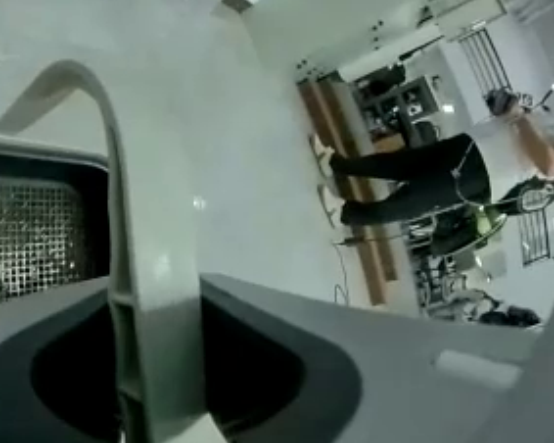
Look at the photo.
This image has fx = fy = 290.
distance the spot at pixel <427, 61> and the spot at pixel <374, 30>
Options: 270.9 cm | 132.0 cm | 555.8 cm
555.8 cm
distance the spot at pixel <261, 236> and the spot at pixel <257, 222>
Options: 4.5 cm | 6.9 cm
4.5 cm
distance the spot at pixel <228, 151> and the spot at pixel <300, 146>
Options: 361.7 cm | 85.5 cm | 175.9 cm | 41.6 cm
85.5 cm
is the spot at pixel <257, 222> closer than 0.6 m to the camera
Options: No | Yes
No
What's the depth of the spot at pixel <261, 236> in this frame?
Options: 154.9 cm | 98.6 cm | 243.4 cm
98.6 cm
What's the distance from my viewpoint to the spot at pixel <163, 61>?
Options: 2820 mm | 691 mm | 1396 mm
691 mm
